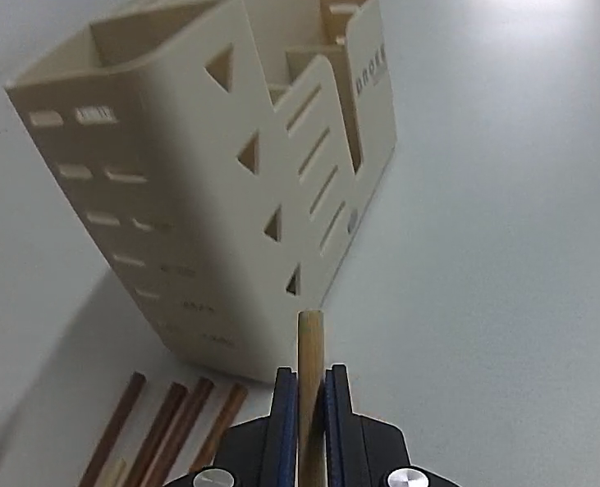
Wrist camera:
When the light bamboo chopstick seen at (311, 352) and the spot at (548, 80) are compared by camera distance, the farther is the spot at (548, 80).
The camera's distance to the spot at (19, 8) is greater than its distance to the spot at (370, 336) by 60 cm.
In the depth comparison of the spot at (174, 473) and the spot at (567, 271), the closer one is the spot at (174, 473).
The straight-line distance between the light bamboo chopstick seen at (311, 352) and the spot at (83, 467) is 16 cm.
